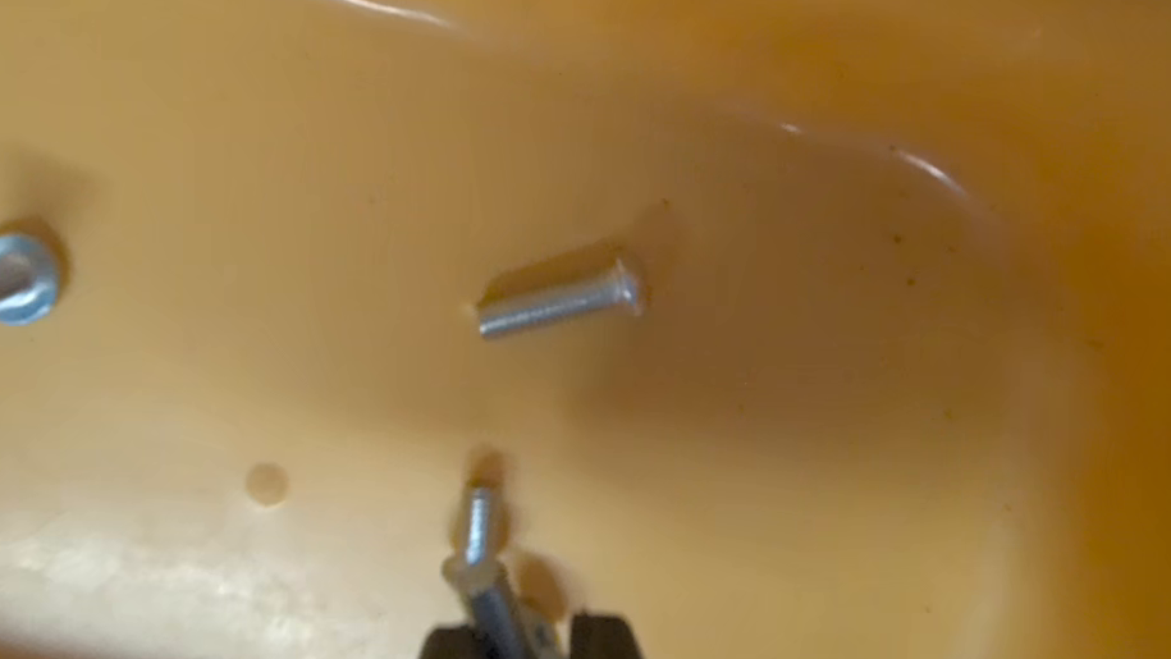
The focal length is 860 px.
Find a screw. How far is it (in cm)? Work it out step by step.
Position in the image: (608, 291)
Opposite edges: (477, 311), (641, 283)
Span in the image = sqrt((641 - 477)^2 + (311 - 283)^2) = 166 px
Actual span ≈ 2.4 cm
Depth = focal length * actual span / span in the image = 860 * 2.4 / 166 = 12.4 cm
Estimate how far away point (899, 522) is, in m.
0.131
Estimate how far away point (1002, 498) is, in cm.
13.0
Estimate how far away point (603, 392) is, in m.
0.128
